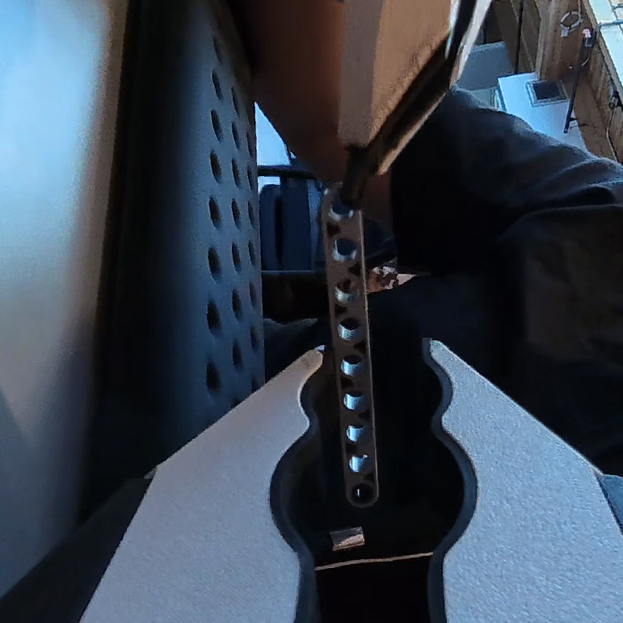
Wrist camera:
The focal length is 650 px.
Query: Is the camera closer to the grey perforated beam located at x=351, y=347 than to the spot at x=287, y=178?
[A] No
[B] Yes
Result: B
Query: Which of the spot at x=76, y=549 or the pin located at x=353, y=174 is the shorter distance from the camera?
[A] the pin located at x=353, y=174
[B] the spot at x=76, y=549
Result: B
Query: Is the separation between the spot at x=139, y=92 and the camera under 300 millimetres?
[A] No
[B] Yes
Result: B
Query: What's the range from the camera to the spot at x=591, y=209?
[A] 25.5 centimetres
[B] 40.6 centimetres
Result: B
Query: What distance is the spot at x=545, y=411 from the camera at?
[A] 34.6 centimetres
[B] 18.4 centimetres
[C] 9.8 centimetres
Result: A
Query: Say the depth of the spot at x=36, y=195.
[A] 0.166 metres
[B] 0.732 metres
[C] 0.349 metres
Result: A
